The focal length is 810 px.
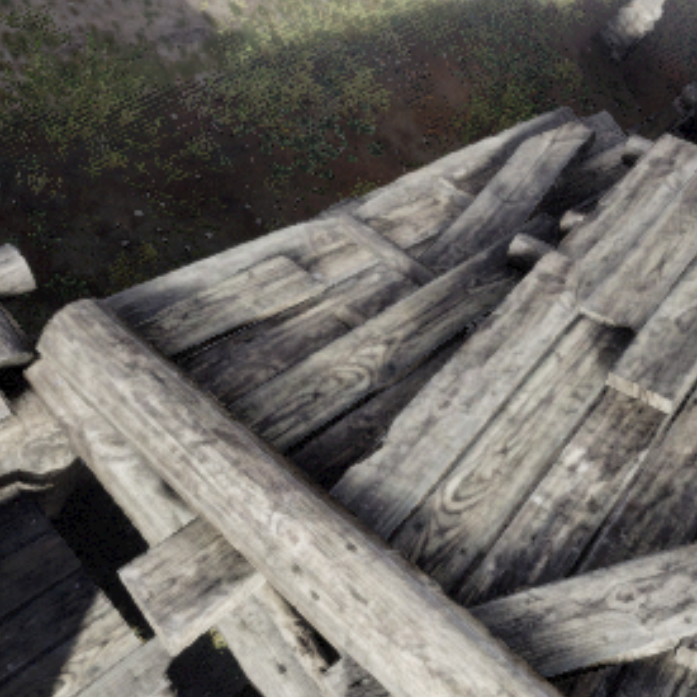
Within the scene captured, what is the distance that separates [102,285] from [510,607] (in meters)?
8.61

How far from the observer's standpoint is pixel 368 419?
453cm

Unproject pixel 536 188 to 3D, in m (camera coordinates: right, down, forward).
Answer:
(1.42, -1.20, 5.95)

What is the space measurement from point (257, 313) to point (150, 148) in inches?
294

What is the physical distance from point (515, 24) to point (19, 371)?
12972 mm

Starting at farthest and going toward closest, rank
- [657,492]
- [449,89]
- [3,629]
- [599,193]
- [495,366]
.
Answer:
1. [449,89]
2. [3,629]
3. [599,193]
4. [495,366]
5. [657,492]

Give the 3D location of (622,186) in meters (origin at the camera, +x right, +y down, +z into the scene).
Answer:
(1.87, -1.11, 5.29)

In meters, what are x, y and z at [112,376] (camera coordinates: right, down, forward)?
(-1.13, 0.15, 4.48)

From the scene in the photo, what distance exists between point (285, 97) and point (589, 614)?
35.8 feet

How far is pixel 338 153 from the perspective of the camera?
505 inches

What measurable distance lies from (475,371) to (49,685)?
15.7ft

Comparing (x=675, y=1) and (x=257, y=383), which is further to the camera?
(x=675, y=1)

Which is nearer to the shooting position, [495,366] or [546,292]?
[495,366]

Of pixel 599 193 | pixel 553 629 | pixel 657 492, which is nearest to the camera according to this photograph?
pixel 553 629

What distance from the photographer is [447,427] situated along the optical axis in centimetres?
409

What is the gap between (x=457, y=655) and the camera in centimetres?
312

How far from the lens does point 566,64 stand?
1528 cm

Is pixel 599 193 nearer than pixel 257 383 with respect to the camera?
No

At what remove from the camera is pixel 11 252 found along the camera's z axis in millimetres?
5207

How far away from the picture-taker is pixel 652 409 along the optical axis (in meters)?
4.04

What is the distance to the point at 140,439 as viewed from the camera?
4275 mm

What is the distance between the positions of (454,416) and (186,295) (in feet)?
6.53

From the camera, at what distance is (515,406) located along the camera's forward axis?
4.16m
